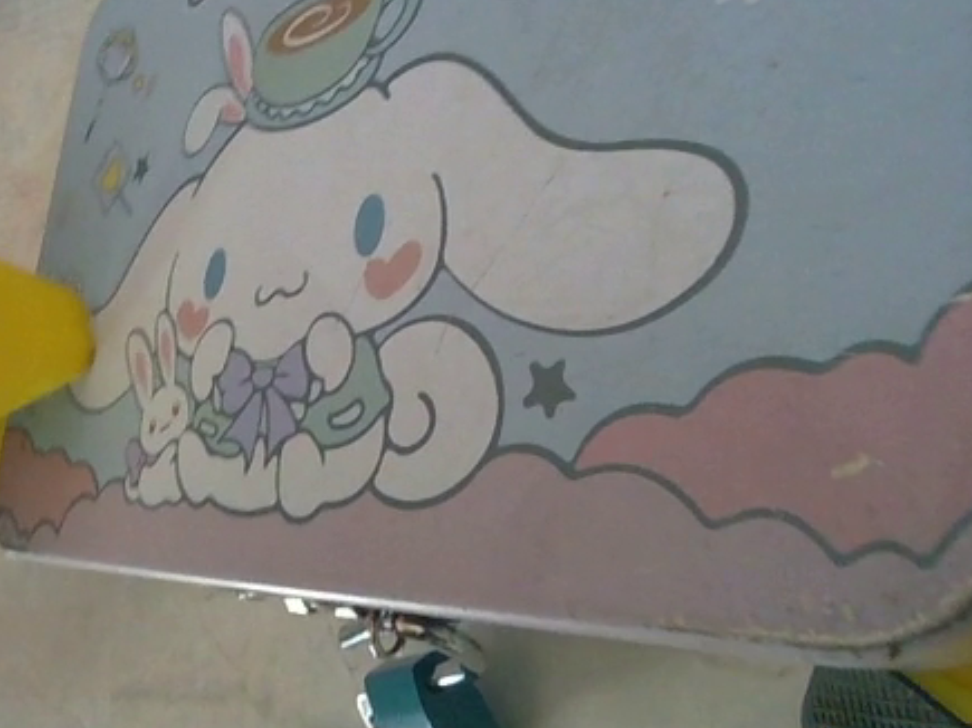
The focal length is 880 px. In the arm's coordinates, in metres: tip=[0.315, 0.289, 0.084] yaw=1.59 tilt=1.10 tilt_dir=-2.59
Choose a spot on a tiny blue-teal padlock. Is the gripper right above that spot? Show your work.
Tiny blue-teal padlock: at (434, 724)
Going straight down, the gripper lands at: (690, 704)
Error right in the image ≈ -0.038 m
Error up in the image ≈ -0.002 m
Image right, in the arm's axes = (cos(yaw), sin(yaw)) = (cos(1.59), sin(1.59)) = (-0.019, 1.000)
Image up, in the arm's axes = (-sin(yaw), cos(yaw)) = (-1.000, -0.019)
Move = error right × image right + error up × image up = -0.038 × (-0.019, 1.000) + (-0.002) × (-1.000, -0.019) = (0.003, -0.038) m
Goal = tip + move = (0.315, 0.289) + (0.003, -0.038) = (0.318, 0.251) m
Distance to move = √(0.003² + (-0.038)²) = 0.038 m
Lined up (within 0.02 m)? 0.038 ≥ 0.02, so no
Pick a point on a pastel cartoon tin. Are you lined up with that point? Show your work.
Pastel cartoon tin: at (591, 155)
Going straight down, the gripper lands at: (690, 704)
Error right in the image ≈ 0.035 m (measured in the arm's xy plane; from this camera angle, the point appears left of the landing spot)
Error up in the image ≈ 0.047 m
Image right, in the arm's axes = (cos(yaw), sin(yaw)) = (cos(1.59), sin(1.59)) = (-0.019, 1.000)
Image up, in the arm's axes = (-sin(yaw), cos(yaw)) = (-1.000, -0.019)
Move = error right × image right + error up × image up = 0.035 × (-0.019, 1.000) + 0.047 × (-1.000, -0.019) = (-0.048, 0.034) m
Goal = tip + move = (0.315, 0.289) + (-0.048, 0.034) = (0.267, 0.323) m
Distance to move = √((-0.048)² + 0.034²) = 0.059 m
Lined up (within 0.02 m)? 0.059 ≥ 0.02, so no
